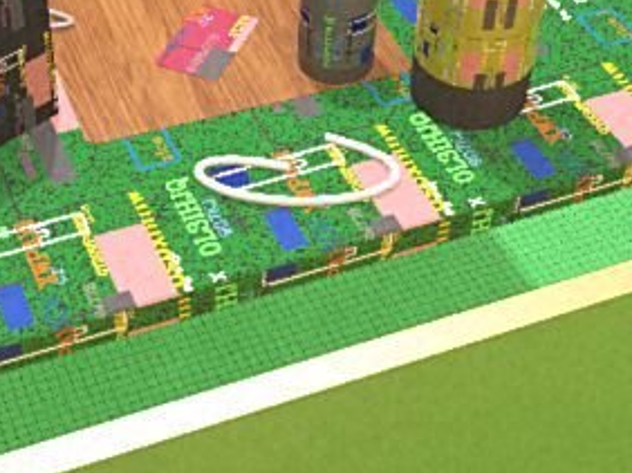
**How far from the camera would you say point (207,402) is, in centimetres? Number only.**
74.8

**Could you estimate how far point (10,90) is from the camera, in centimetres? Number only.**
100.0

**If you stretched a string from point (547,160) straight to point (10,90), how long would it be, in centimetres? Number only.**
39.1

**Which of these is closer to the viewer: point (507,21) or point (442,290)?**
point (507,21)

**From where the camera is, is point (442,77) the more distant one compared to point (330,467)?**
Yes.

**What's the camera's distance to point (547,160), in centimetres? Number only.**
104.2

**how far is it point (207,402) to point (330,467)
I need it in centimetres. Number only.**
10.3

